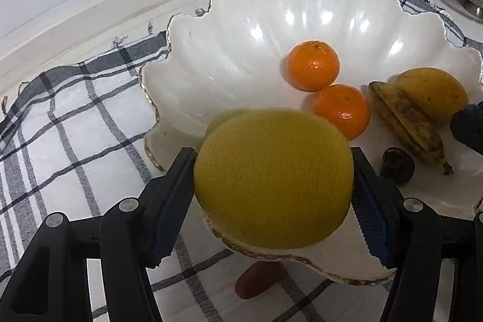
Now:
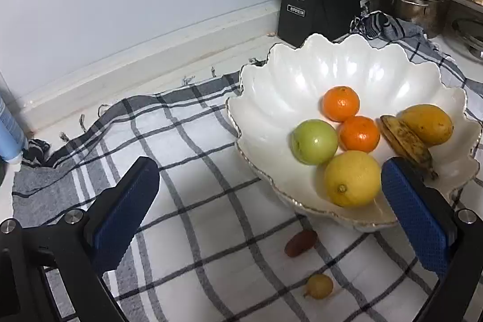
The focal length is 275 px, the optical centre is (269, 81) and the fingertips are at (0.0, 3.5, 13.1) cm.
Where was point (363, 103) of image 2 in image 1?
[344, 65]
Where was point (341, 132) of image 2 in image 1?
[314, 107]
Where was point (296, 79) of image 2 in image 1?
[251, 31]
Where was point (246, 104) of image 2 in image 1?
[173, 70]
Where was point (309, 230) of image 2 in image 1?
[266, 261]
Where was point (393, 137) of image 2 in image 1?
[390, 114]
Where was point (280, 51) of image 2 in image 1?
out of view
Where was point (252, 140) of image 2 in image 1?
[180, 125]
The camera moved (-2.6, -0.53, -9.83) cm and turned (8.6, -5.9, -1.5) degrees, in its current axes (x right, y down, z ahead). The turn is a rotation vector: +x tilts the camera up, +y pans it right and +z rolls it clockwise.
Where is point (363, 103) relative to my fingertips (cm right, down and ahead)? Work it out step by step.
In image 1: (344, 65)
Lens distortion: too large to triangulate
Estimated depth ~ 36.5 cm
Right of the camera ~ 13.0 cm
Down from the camera ~ 3.2 cm
Offset = (right, down, depth) - fingertips = (13.0, 3.2, 36.5) - (0.0, 3.5, 13.1) = (13.0, -0.3, 23.4) cm
Between the fingers? no
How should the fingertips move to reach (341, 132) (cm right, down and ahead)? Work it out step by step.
In image 1: (314, 107)
Lens distortion: too large to triangulate
Estimated depth ~ 29.3 cm
Right of the camera ~ 7.9 cm
Down from the camera ~ 5.7 cm
Offset = (right, down, depth) - fingertips = (7.9, 5.7, 29.3) - (0.0, 3.5, 13.1) = (7.9, 2.2, 16.2) cm
Between the fingers? no
